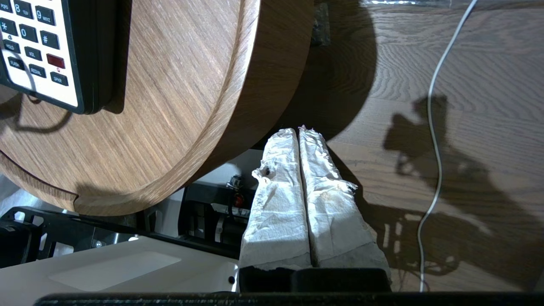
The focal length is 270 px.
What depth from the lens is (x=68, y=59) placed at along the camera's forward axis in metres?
0.183

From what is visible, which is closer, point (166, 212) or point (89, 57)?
point (89, 57)

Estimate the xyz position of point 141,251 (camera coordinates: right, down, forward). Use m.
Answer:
(-0.182, 0.136, 0.380)

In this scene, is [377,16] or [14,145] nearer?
[14,145]

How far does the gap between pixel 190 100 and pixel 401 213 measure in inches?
28.08

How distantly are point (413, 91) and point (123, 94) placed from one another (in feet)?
2.133

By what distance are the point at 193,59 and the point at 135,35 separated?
5.2 centimetres

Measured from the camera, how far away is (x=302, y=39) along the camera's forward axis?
0.245 meters

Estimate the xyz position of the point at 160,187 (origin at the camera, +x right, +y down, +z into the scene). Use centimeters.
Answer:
(-9.3, 2.8, 22.8)

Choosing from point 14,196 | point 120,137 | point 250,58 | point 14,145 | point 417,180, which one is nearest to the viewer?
point 250,58

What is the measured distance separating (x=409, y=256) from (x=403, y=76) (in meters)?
0.497

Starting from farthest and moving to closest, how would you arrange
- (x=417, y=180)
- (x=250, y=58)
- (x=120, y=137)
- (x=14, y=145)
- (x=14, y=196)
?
(x=417, y=180), (x=14, y=196), (x=14, y=145), (x=120, y=137), (x=250, y=58)

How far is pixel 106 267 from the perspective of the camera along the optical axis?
0.307 m

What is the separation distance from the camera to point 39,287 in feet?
0.786

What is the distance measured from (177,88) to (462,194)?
74.8cm

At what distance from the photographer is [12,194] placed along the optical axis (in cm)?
56.2

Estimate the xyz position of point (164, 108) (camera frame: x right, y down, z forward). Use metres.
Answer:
(-0.085, -0.036, 0.215)

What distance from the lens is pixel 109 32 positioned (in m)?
0.193

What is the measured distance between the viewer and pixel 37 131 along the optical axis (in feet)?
0.901

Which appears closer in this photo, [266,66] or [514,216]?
[266,66]

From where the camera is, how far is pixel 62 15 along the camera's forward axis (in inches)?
6.71

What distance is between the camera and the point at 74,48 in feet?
0.584

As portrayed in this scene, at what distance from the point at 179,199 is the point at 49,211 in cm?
25.0
